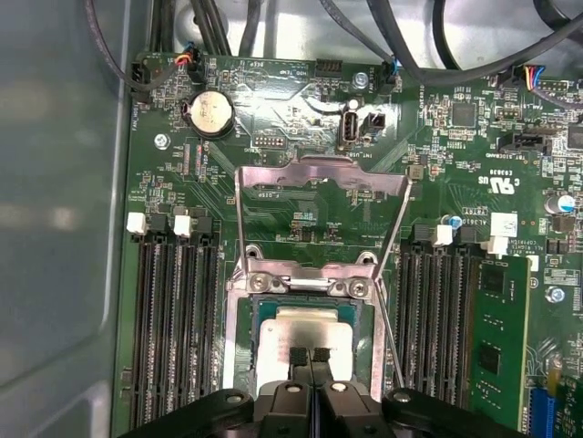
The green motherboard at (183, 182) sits 17 centimeters from the camera.
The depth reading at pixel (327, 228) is 17 centimeters.
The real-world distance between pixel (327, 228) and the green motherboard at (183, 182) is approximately 7 centimeters.
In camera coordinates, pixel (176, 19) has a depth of 19 centimeters.
